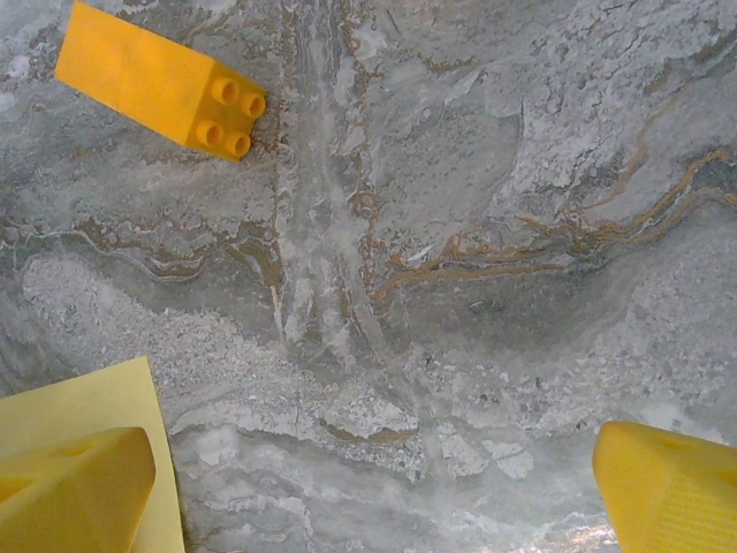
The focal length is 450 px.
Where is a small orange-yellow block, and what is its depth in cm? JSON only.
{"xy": [161, 77], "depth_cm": 16.1}
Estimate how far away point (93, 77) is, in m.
0.174
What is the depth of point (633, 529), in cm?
8.2
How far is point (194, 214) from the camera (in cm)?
19.8
